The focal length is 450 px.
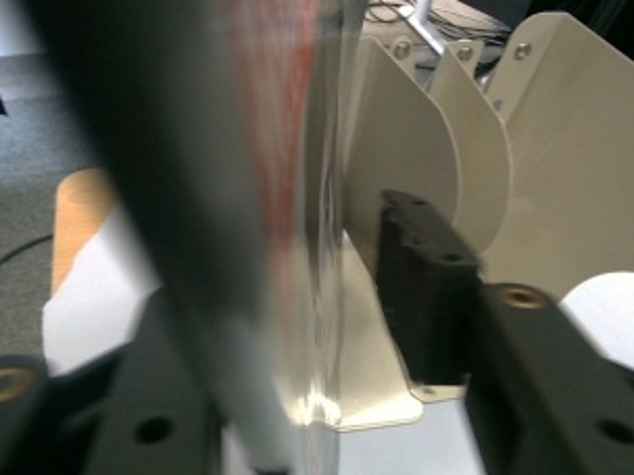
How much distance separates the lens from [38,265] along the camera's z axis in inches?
41.36

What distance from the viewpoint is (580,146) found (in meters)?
0.245

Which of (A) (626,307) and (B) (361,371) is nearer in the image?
(B) (361,371)

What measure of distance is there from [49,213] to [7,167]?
0.243m

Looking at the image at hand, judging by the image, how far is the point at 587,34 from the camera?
0.234 m

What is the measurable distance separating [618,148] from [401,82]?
109 millimetres

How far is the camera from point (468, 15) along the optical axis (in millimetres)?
2224

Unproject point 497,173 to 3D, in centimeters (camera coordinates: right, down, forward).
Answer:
(8.4, -3.0, 21.4)

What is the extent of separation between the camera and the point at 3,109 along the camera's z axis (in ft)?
3.557

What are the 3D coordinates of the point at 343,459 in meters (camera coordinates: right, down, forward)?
(0.014, 0.122, 0.249)

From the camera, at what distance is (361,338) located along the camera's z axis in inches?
11.69

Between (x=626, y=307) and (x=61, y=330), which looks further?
(x=626, y=307)

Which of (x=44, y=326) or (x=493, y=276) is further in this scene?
(x=493, y=276)

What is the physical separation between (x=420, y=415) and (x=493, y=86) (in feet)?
0.663

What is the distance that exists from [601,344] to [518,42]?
8.16 inches

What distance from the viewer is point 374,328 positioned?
0.992ft

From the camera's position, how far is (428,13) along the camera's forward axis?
2.073 meters

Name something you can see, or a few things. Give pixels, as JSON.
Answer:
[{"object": "magazine", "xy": [293, 194]}]
